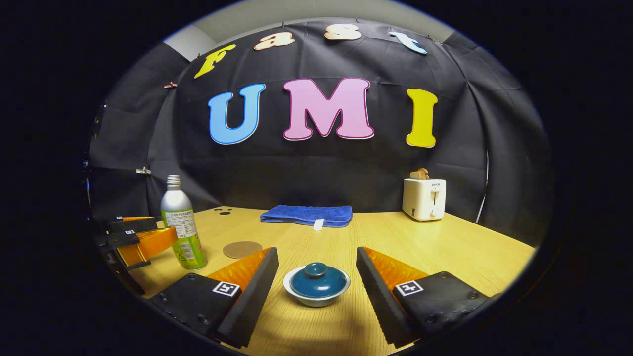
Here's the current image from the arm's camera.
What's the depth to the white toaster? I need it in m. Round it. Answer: 0.47
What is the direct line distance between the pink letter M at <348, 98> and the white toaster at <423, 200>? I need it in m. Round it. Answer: 0.53
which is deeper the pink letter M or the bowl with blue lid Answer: pink letter M
